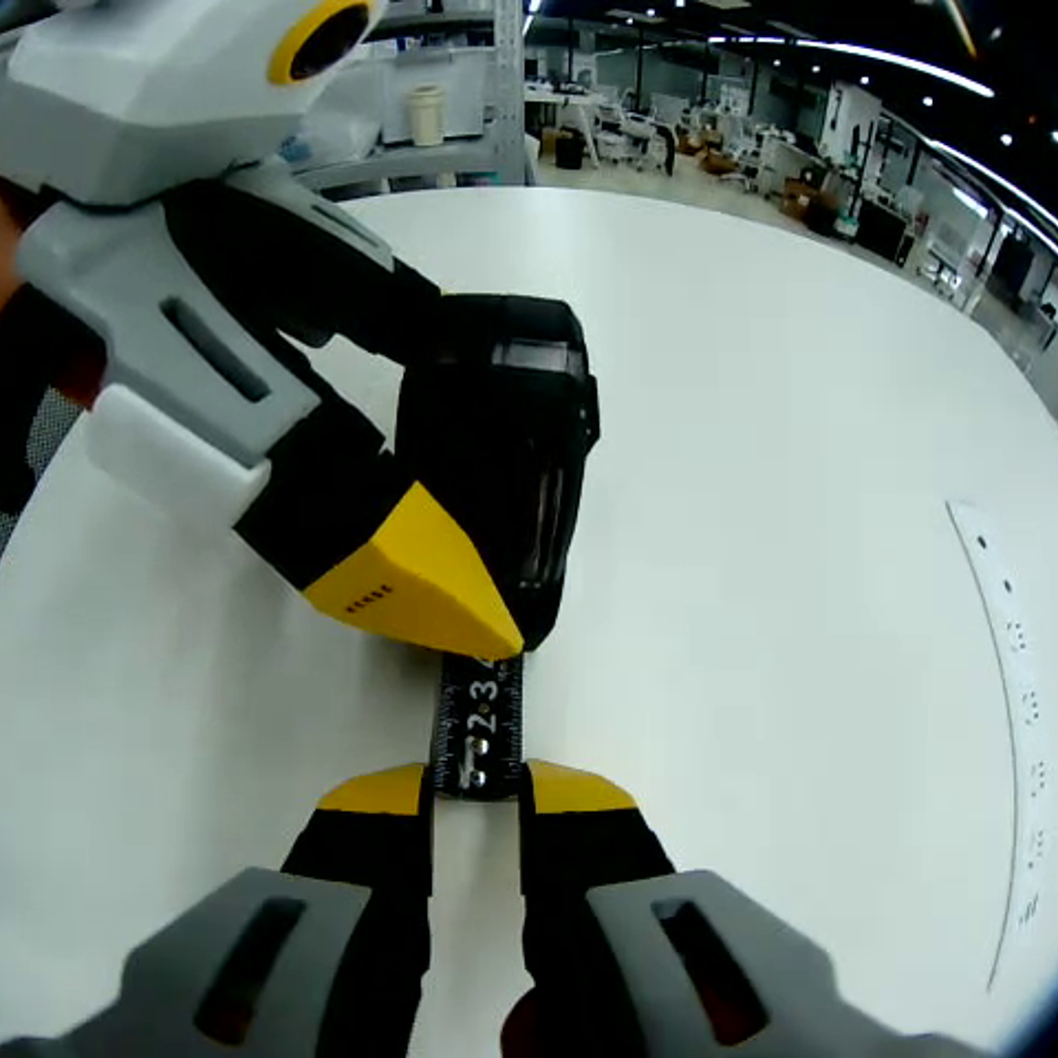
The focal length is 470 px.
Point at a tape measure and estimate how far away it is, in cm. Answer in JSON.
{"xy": [477, 743], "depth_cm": 11.3}
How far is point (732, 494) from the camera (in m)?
0.176
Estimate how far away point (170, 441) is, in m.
0.057
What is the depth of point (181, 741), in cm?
12.8
